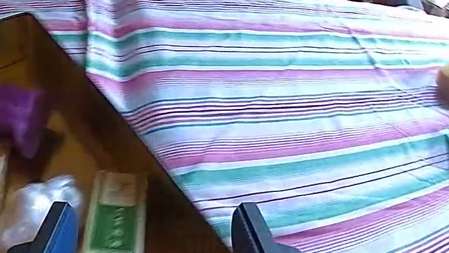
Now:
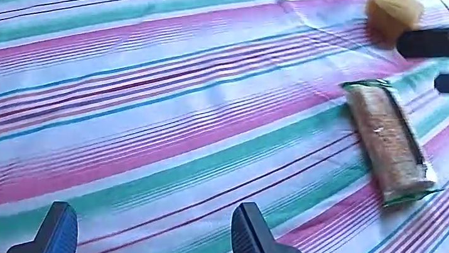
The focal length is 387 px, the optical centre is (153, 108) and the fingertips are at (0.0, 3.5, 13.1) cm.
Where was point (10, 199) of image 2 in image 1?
[213, 161]
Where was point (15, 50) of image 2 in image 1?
[203, 72]
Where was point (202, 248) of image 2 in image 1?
[332, 208]
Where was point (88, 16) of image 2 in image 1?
[251, 59]
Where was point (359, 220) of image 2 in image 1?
[428, 211]
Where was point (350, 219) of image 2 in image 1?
[421, 210]
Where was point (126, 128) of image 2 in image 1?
[284, 131]
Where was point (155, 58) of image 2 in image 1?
[297, 94]
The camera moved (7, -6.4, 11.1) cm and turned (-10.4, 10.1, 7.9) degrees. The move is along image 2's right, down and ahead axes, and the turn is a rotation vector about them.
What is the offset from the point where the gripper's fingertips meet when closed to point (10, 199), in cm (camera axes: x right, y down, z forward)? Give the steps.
Same point in image 1: (213, 161)
Lens distortion: too large to triangulate
Depth by eye ≈ 18.9 cm
Right of the camera ≈ -7.5 cm
Down from the camera ≈ 4.8 cm
Offset = (right, down, depth) − fingertips = (-7.5, 4.8, 18.9) − (0.0, 3.5, 13.1) = (-7.5, 1.3, 5.8) cm
Between the fingers? no
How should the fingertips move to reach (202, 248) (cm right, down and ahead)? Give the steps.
Same point in image 1: (332, 208)
Lens distortion: large, but it has little effect on this depth
Without the rotation = (332, 208) rotated by (10.4, -10.1, -7.9) degrees = (258, 113)
Shift in y = 113 − 248 = -135 px
Pixels from centre = 113 − 108 = 5 px
Depth = (focal length × move down − pixels from centre × move ahead) ÷ shift = (387 × (-6.4) − 5 × 11.1) ÷ (-135) = (-2476.8 − 55.5) ÷ (-135) = -2532.3 ÷ (-135) = 18.8 cm
Right of the camera ≈ 2.5 cm
Down from the camera ≈ 7.2 cm
Offset = (right, down, depth) − fingertips = (2.5, 7.2, 18.8) − (0.0, 3.5, 13.1) = (2.5, 3.7, 5.7) cm
Between the fingers? no
